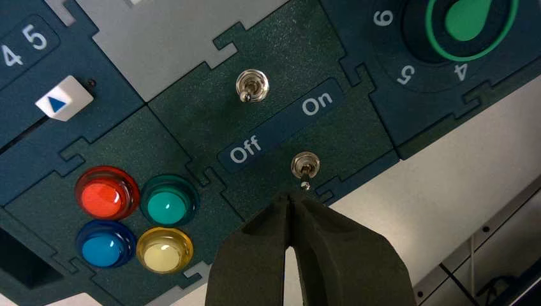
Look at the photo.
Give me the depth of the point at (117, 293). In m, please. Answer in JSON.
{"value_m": 0.177}
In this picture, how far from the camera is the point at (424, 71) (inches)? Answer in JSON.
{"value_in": 5.9}
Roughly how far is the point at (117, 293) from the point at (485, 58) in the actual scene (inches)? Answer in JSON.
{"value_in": 10.3}
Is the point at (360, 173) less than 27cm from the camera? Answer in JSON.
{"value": true}
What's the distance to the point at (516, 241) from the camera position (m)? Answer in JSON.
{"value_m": 0.412}
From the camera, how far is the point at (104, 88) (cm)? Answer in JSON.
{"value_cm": 13.7}
